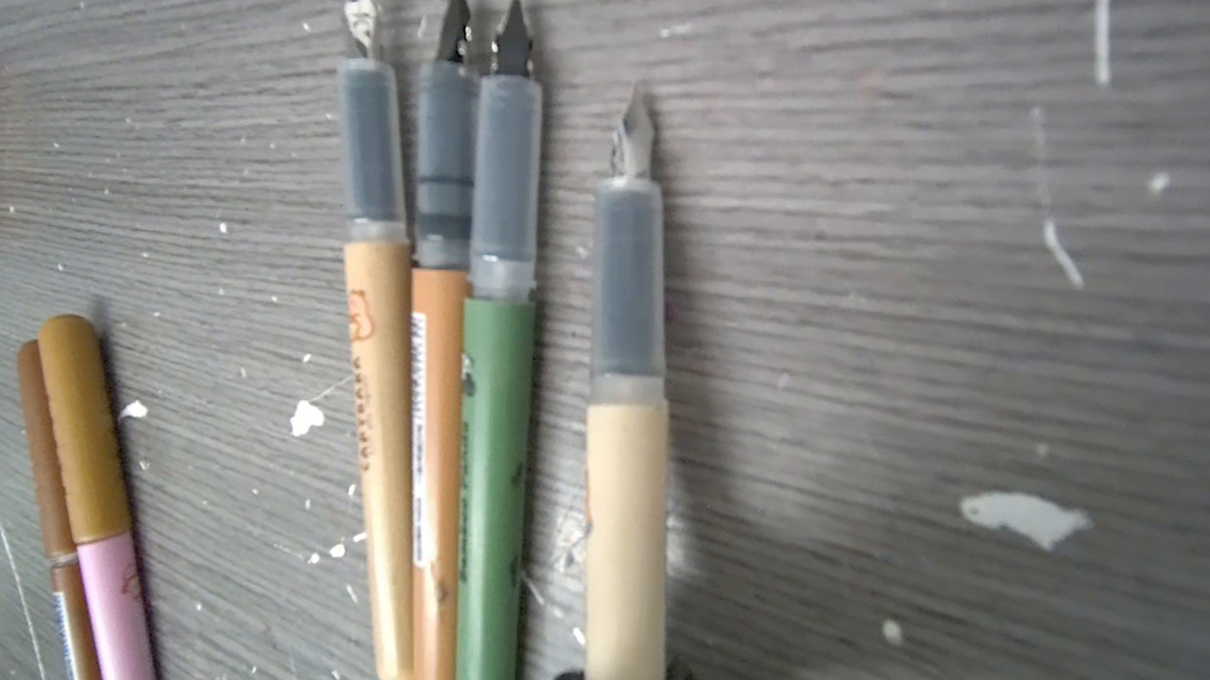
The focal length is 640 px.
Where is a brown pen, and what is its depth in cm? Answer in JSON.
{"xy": [56, 529], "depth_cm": 17.9}
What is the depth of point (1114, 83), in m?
0.072
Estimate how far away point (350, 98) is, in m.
0.117
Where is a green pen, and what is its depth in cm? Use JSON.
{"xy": [506, 180], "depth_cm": 10.4}
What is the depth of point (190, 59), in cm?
15.4
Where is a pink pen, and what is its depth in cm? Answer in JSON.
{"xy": [68, 339], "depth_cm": 17.3}
